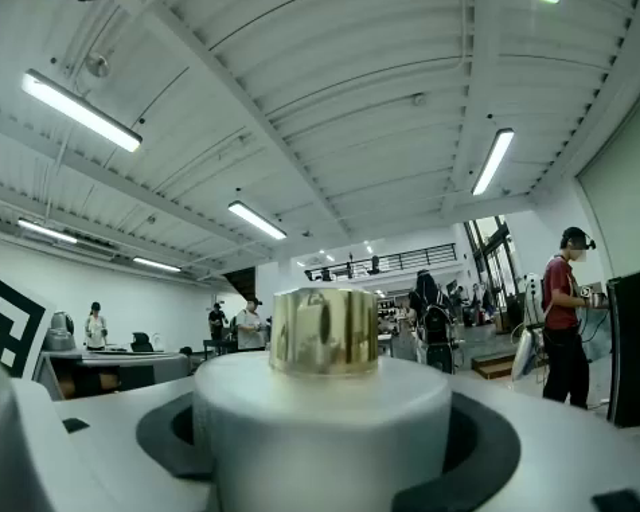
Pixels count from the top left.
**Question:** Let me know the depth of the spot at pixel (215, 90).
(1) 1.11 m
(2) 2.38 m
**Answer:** 1

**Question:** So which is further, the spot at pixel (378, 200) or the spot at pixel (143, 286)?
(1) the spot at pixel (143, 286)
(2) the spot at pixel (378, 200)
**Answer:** 1

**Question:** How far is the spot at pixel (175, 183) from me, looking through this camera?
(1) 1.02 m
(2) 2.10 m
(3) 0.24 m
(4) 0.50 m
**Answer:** 2

